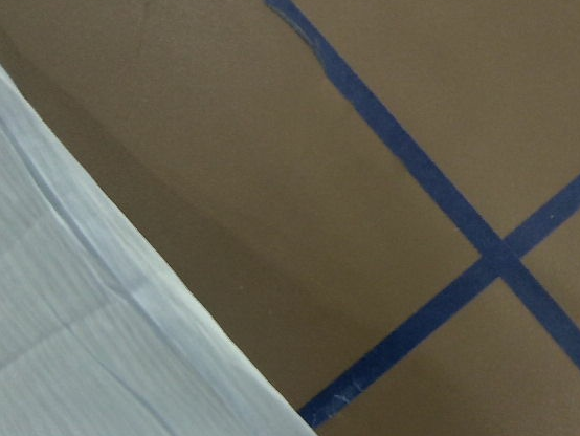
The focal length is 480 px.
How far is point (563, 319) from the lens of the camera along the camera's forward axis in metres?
0.187

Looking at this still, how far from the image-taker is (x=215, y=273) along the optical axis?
19.7cm

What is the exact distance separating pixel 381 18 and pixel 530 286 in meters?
0.124

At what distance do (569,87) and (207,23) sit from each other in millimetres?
151

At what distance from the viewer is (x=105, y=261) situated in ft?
0.635

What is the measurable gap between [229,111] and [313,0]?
0.194 ft

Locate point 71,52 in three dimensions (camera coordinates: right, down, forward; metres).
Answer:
(-0.095, -0.072, 0.209)

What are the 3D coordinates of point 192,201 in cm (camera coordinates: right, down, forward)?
(-4.1, -0.7, 20.0)

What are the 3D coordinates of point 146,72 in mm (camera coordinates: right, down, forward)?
(-62, -62, 207)

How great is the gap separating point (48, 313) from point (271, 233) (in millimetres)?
97

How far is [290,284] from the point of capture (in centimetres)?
19.4

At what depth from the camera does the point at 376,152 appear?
0.647ft

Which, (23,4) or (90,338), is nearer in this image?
(90,338)

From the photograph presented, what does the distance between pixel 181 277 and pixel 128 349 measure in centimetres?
3.5

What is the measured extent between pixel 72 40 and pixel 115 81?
2.8cm

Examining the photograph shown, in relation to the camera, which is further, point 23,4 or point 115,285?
point 23,4

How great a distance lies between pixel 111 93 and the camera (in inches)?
8.13

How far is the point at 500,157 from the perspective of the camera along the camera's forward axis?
19.4 centimetres

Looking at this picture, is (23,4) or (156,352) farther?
(23,4)

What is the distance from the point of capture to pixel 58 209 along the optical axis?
0.198 metres

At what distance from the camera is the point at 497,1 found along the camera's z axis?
0.657 ft
